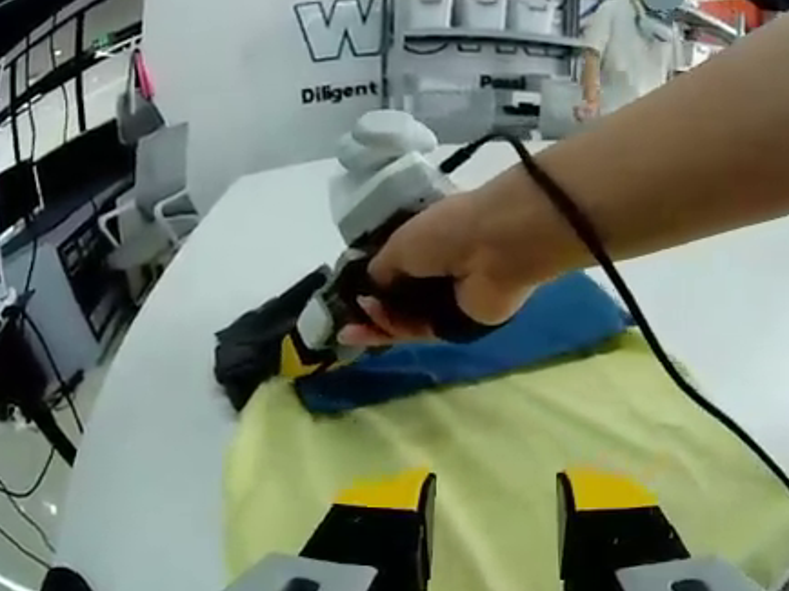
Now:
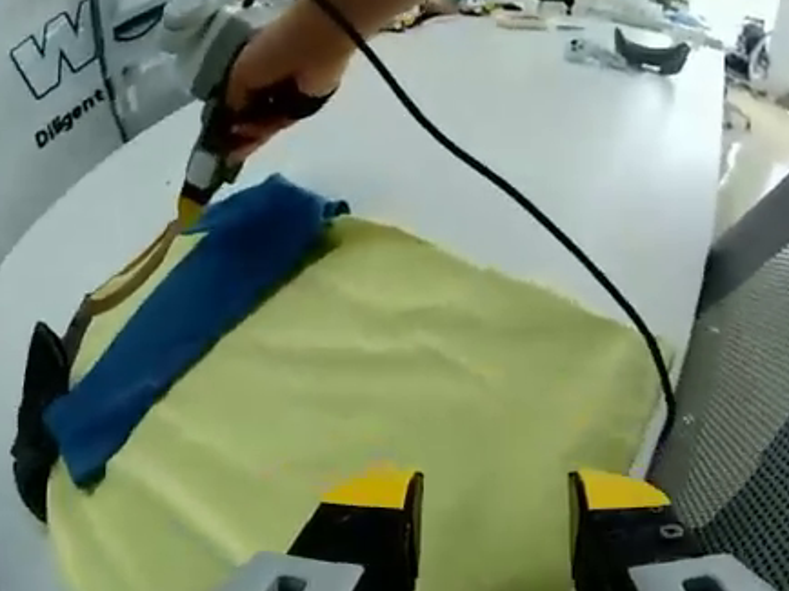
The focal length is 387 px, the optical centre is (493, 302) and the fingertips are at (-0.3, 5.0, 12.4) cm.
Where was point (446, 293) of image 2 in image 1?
[694, 419]
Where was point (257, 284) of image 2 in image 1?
[556, 349]
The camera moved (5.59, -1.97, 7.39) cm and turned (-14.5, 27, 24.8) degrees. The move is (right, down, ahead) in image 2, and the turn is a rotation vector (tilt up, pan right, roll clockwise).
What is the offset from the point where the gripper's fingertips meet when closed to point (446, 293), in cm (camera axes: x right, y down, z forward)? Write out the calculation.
Match in image 1: (694, 419)
Lens distortion: too large to triangulate
Depth by eye ~ 22.5 cm
Right of the camera = (x - centre x) * depth / focal length = (446 - 493) * 22.5 / 387 = -2.7 cm
Down from the camera = (y - centre y) * depth / focal length = (293 - 302) * 22.5 / 387 = -0.5 cm
From the fingertips = (right, down, depth) - fingertips = (-2.7, -0.5, 22.5) - (-0.3, 5.0, 12.4) = (-2.4, -5.5, 10.1) cm
Would closing now pinch that exact spot? no
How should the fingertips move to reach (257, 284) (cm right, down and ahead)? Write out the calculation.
Match in image 1: (556, 349)
Lens distortion: too large to triangulate
Depth by eye ~ 22.2 cm
Right of the camera ~ -15.6 cm
Down from the camera ~ -1.2 cm
From the fingertips = (right, down, depth) - fingertips = (-15.6, -1.2, 22.2) - (-0.3, 5.0, 12.4) = (-15.3, -6.2, 9.8) cm
Would closing now pinch that exact spot? no
